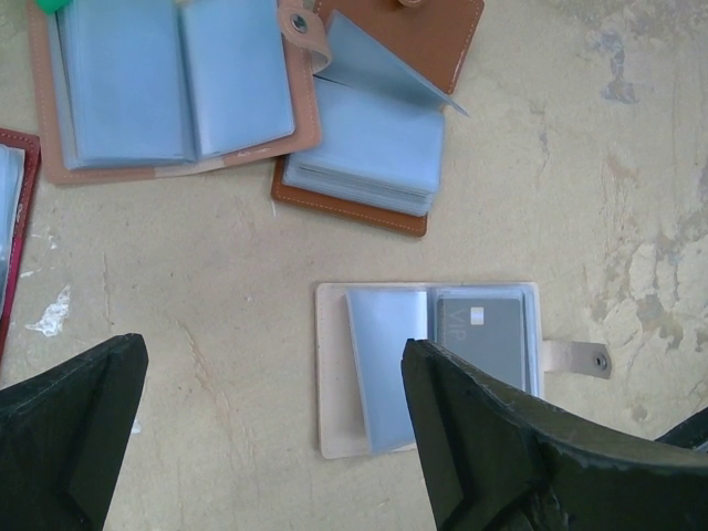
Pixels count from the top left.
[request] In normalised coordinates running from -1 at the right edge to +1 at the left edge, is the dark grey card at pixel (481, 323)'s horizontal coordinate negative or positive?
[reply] Negative
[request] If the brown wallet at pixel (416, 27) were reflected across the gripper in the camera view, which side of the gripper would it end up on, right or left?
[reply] Left
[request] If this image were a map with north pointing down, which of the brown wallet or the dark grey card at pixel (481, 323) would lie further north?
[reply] The dark grey card
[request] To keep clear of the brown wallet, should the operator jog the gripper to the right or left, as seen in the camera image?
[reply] Left
